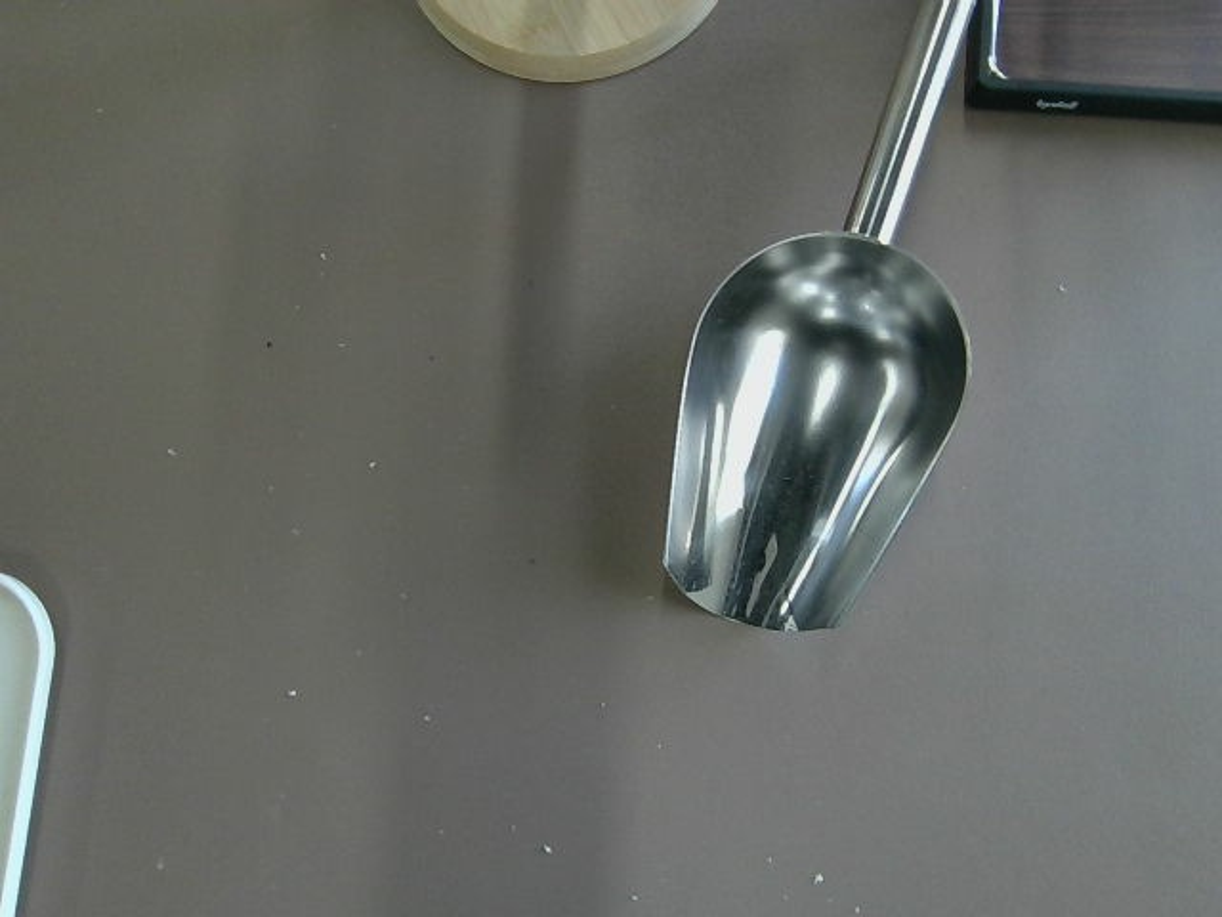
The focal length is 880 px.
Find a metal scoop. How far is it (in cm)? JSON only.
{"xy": [825, 381], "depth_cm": 32.6}
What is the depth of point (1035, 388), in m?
0.344
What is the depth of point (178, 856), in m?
0.347
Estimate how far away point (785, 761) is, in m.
0.335
